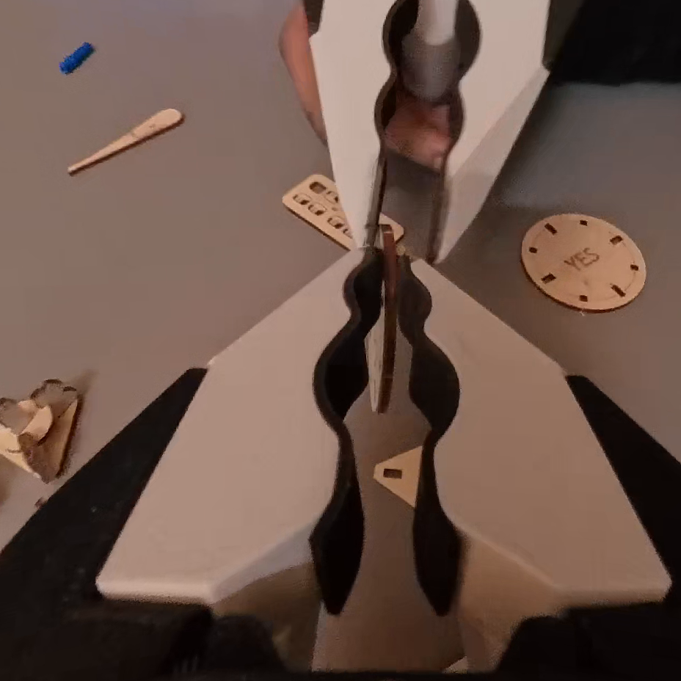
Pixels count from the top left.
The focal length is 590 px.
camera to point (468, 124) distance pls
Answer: It's about 154 millimetres away.
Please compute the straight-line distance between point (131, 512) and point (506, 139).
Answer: Somewhere around 133 millimetres.
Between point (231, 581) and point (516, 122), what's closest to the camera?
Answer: Point (231, 581) is nearer the lens.
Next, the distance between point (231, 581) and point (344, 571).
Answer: Somewhere around 14 millimetres.
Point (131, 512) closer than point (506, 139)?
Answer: Yes.
